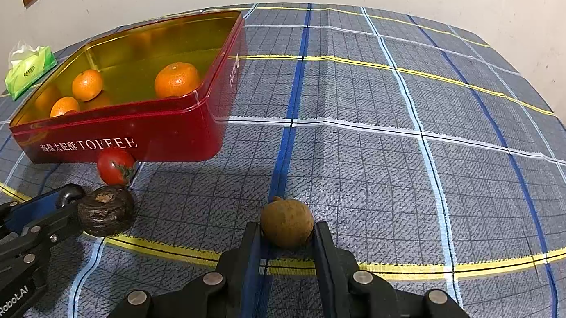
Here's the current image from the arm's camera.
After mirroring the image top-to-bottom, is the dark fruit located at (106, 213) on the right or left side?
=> left
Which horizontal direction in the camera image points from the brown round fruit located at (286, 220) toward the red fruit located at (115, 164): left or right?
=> left
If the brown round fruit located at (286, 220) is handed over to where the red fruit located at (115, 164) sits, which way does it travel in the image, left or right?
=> left
